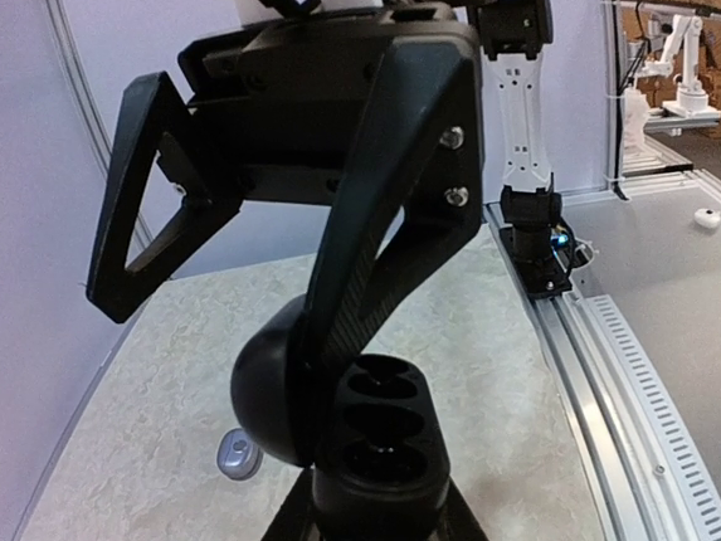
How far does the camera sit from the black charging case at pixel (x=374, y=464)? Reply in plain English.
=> From where the picture was taken, the black charging case at pixel (x=374, y=464) is about 6.9 cm away.
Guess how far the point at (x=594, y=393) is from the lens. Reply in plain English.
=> From the lens, the point at (x=594, y=393) is about 42.5 cm away.
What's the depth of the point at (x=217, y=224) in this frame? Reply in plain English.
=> From the viewpoint of this photo, the point at (x=217, y=224) is 15.8 cm away.
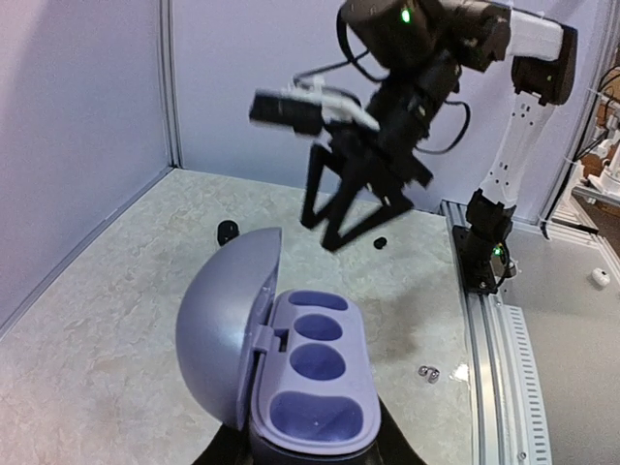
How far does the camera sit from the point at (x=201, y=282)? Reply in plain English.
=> From where the picture was taken, the point at (x=201, y=282) is about 7.3 cm away.
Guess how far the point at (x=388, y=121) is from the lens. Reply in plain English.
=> From the lens, the point at (x=388, y=121) is about 25.2 cm away.
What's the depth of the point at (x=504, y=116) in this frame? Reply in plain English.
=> From the viewpoint of this photo, the point at (x=504, y=116) is 62.9 cm away.
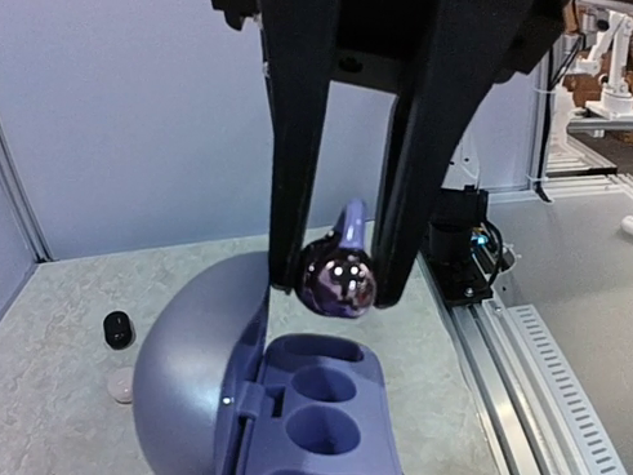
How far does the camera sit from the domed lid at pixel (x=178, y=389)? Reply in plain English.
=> From where the picture was taken, the domed lid at pixel (x=178, y=389) is about 6.4 cm away.
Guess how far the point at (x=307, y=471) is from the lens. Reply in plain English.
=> From the lens, the point at (x=307, y=471) is about 6.2 cm away.
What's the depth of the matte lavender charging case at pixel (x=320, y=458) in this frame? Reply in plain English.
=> From the viewpoint of this photo, the matte lavender charging case at pixel (x=320, y=458) is 6.5 cm away.
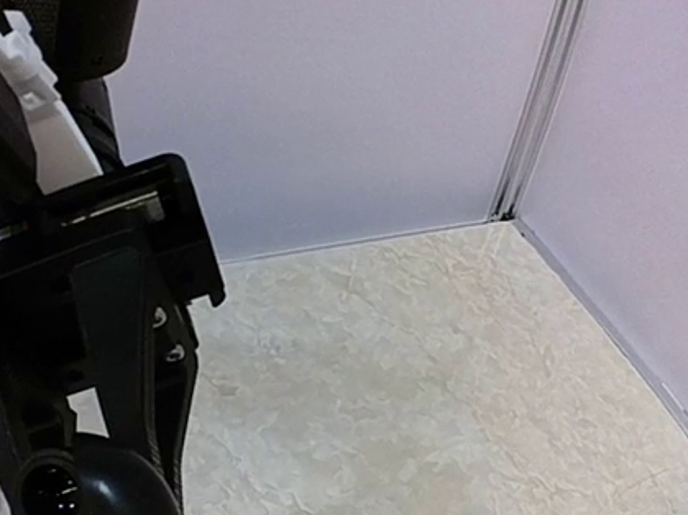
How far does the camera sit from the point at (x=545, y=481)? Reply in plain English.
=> From where the picture was taken, the point at (x=545, y=481) is about 48.4 cm away.
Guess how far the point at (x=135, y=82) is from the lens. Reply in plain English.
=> From the lens, the point at (x=135, y=82) is about 52.5 cm away.
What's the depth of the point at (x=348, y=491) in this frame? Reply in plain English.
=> From the viewpoint of this photo, the point at (x=348, y=491) is 45.6 cm away.
